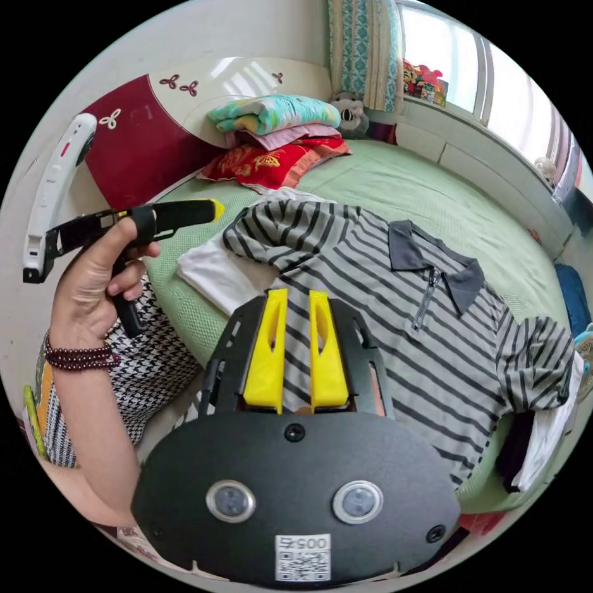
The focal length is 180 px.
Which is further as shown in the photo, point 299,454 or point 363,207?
point 363,207

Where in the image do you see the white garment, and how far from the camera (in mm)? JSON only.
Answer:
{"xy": [211, 272], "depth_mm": 336}

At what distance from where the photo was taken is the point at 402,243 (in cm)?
34.8

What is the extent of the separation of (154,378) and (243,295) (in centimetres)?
48.0

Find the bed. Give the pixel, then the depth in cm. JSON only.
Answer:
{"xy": [399, 181], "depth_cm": 55.1}

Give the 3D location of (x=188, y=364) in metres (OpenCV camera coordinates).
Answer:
(-0.414, 0.256, 0.574)

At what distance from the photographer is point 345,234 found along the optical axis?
34.6 centimetres

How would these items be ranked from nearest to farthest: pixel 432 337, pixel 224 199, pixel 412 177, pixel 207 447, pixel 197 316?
pixel 207 447 → pixel 432 337 → pixel 197 316 → pixel 224 199 → pixel 412 177

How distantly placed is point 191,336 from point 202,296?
80 mm

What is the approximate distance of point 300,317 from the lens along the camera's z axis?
0.28 metres

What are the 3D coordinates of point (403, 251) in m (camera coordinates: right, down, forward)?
(0.232, -0.098, 0.336)

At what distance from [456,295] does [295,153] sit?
664 millimetres

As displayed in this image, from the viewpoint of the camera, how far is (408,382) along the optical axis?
0.706 ft

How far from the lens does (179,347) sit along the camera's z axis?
503 millimetres

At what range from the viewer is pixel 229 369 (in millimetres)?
69

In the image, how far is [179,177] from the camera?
52.6 cm

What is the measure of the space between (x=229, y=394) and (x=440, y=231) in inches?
23.24

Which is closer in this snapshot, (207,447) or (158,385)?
(207,447)

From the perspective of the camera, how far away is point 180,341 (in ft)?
1.63
